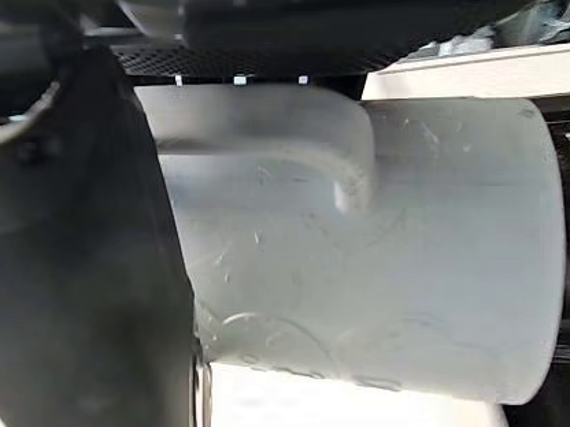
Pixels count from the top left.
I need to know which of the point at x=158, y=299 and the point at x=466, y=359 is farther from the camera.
The point at x=466, y=359 is farther.
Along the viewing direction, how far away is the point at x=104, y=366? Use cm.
6.2 centimeters, roughly.
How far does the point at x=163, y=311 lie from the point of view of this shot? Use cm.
The point at x=163, y=311 sits about 6.7 centimeters away.
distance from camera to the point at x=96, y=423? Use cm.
Somewhere near 6.6 centimeters.
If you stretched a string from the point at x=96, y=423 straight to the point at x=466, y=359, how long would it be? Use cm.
7.2 centimeters or so.
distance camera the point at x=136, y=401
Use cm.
About 6.8 centimeters.
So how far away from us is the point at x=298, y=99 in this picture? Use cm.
Roughly 8.1 centimeters.
